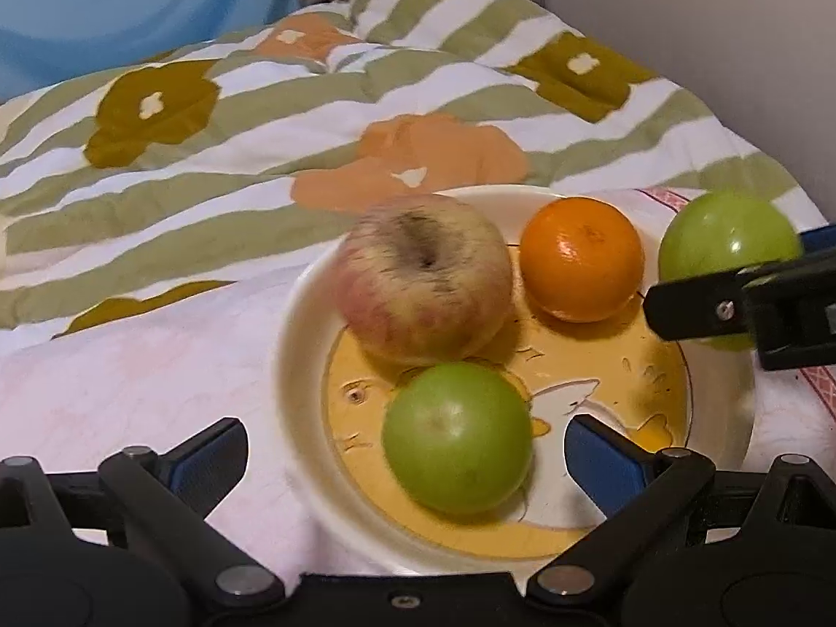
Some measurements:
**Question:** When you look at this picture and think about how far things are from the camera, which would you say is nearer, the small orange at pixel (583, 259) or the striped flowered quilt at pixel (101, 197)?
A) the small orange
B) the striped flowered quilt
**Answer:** A)

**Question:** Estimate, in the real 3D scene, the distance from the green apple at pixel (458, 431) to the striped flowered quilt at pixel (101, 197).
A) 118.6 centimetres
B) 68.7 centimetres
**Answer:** B)

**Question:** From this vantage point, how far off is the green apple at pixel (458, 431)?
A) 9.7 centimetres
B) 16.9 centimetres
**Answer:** B)

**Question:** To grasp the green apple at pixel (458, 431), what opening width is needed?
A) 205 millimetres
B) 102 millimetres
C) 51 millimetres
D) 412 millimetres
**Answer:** C)

